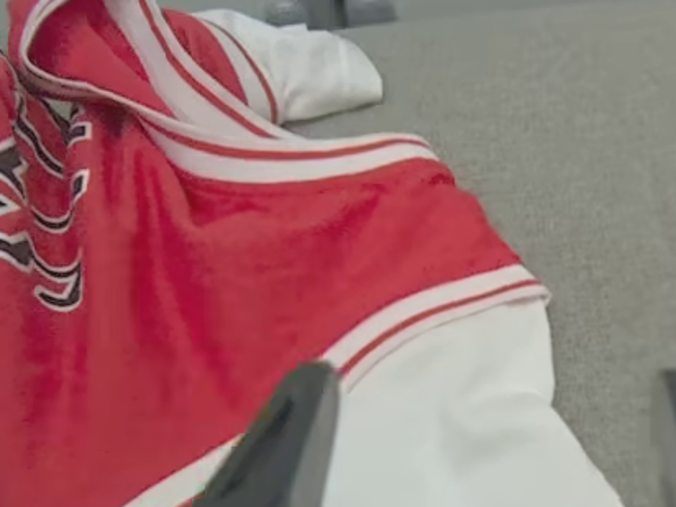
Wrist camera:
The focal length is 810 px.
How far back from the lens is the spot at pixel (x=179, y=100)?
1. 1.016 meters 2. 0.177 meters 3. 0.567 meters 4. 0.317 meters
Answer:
4. 0.317 meters
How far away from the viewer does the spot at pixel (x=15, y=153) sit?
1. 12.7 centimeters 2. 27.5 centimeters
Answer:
2. 27.5 centimeters
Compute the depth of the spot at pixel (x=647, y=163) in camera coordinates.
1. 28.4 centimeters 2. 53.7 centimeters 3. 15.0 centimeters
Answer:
1. 28.4 centimeters
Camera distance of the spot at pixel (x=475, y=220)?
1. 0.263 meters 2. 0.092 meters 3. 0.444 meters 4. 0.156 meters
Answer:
1. 0.263 meters
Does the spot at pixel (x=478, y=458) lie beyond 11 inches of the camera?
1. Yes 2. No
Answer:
2. No
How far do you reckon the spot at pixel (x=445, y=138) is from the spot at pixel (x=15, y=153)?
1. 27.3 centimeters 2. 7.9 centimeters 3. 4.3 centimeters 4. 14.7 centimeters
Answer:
4. 14.7 centimeters
